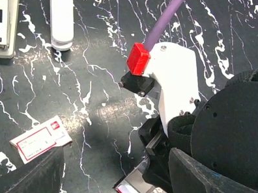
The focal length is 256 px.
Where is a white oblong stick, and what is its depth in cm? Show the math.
Location: (62, 6)
Endpoints: (50, 8), (73, 8)
Span in the image = 73 − 50 = 23 px
Actual span ≈ 3.0 cm
Distance = focal length × actual span / span in the image = 256 × 3.0 / 23 = 33.4 cm
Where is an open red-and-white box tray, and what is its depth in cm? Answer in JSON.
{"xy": [138, 190], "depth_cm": 35.6}
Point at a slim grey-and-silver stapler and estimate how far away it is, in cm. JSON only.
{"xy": [3, 10], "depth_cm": 31.2}
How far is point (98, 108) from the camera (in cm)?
36.6
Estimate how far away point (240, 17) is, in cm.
47.2
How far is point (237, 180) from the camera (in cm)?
12.1
